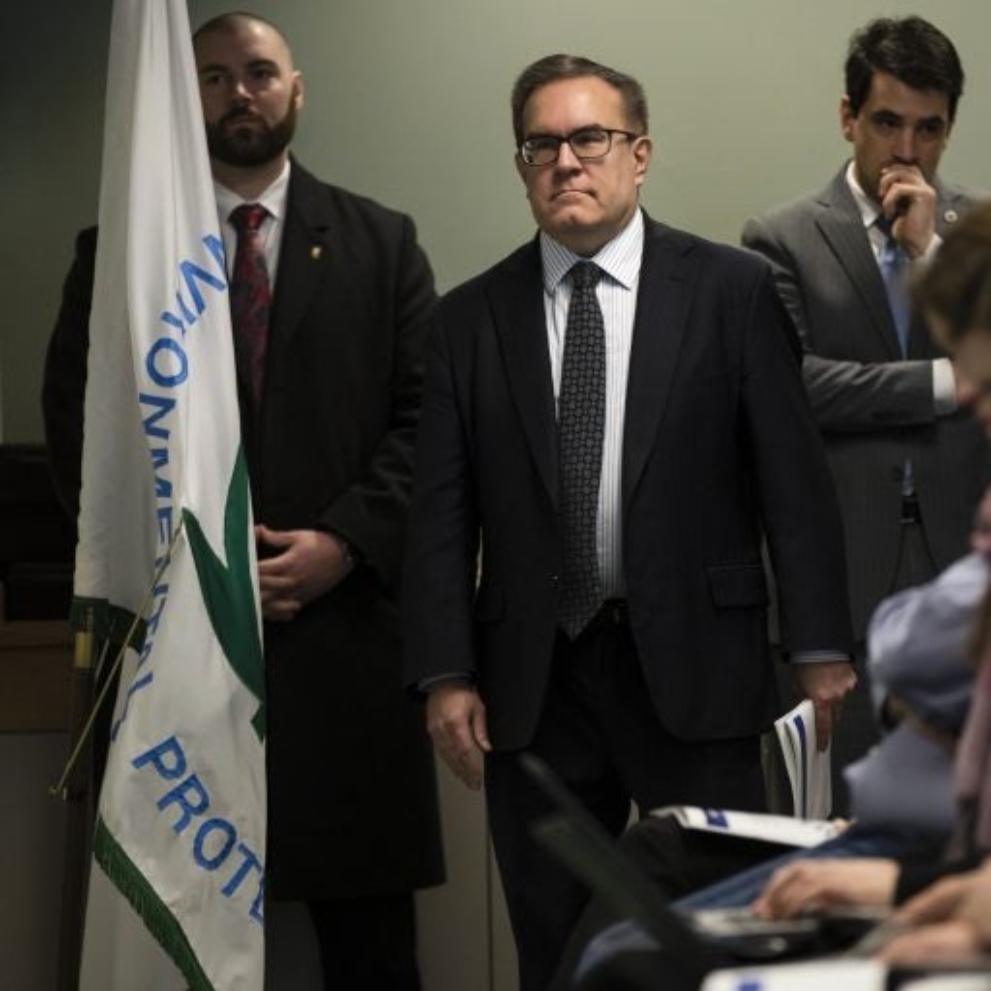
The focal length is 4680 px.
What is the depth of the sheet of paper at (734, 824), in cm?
503.5
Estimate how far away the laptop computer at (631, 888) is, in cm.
382.2
